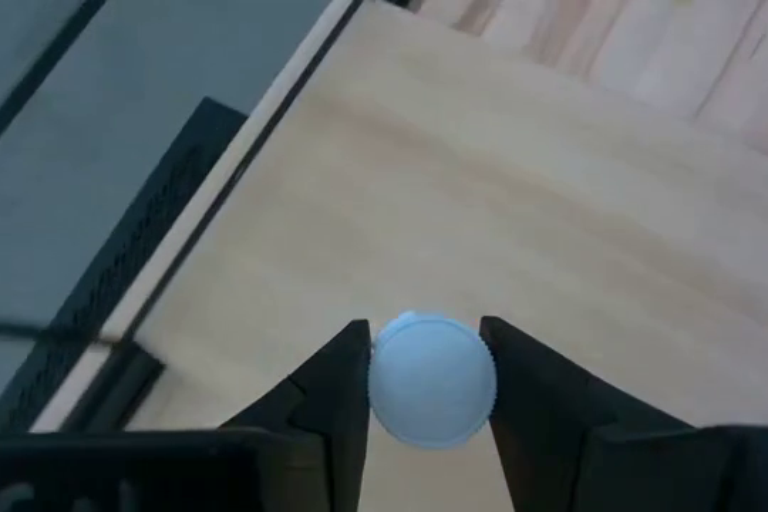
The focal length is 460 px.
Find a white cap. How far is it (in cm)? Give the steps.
Location: (430, 367)
Edge pixels: (417, 446), (447, 318)
Apparent size = √((447 − 417)² + (446 − 318)²) = 131 px
Actual size ≈ 2.6 cm
Depth = focal length × actual size ÷ apparent size = 460 × 2.6 ÷ 131 = 9.1 cm
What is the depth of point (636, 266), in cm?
17.7
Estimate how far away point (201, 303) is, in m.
0.197
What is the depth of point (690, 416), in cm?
16.2
